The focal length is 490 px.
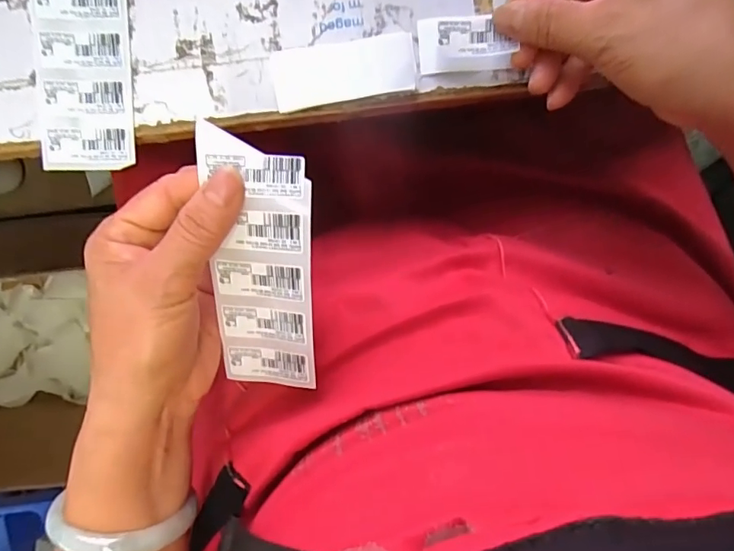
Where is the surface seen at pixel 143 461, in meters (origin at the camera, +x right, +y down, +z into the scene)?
(-0.106, 0.088, 0.233)

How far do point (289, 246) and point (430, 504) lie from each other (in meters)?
0.13

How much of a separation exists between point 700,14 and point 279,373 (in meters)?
0.25

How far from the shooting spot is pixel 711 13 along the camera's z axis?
203 millimetres

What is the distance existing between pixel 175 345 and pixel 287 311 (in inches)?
2.16

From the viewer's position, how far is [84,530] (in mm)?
235

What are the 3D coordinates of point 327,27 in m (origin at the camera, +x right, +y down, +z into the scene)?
(-0.022, -0.142, 0.281)

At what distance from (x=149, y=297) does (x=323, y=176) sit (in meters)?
0.24

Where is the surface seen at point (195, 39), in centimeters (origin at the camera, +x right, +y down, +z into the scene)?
(-9.7, -13.3, 27.8)

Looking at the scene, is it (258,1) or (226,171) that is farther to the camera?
(258,1)

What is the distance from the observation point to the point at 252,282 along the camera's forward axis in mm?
243

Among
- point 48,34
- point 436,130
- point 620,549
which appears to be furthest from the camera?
point 436,130

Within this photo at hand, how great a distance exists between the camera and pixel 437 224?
0.37 meters

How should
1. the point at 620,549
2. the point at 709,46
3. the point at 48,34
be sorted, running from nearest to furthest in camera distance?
the point at 620,549 → the point at 709,46 → the point at 48,34

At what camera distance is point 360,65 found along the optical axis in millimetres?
280

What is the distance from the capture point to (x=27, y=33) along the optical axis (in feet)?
0.89

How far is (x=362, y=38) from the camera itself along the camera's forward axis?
28.3 centimetres

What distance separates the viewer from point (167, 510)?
0.25 meters

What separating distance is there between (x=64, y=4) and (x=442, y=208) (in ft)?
0.90

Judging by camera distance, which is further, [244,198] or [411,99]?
[411,99]

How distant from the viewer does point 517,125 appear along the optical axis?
39.4 cm

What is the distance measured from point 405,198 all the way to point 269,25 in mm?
177

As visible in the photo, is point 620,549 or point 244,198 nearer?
point 620,549
